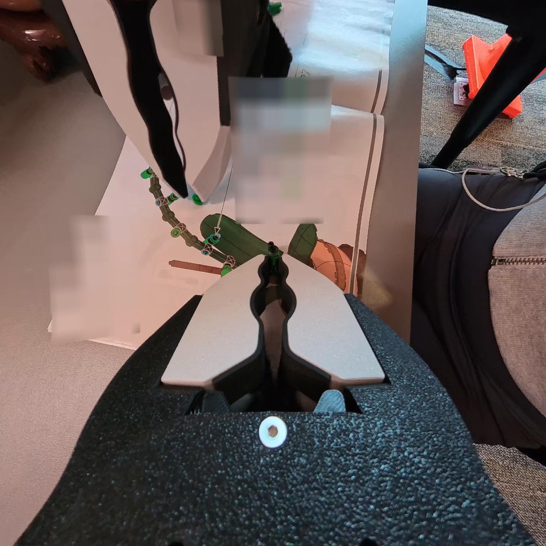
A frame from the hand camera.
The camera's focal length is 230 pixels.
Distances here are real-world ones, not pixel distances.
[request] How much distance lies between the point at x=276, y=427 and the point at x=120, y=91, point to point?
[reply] 14.5 centimeters
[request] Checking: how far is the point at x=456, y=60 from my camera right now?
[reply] 110.4 centimeters
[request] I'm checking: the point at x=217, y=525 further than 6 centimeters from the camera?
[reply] nope
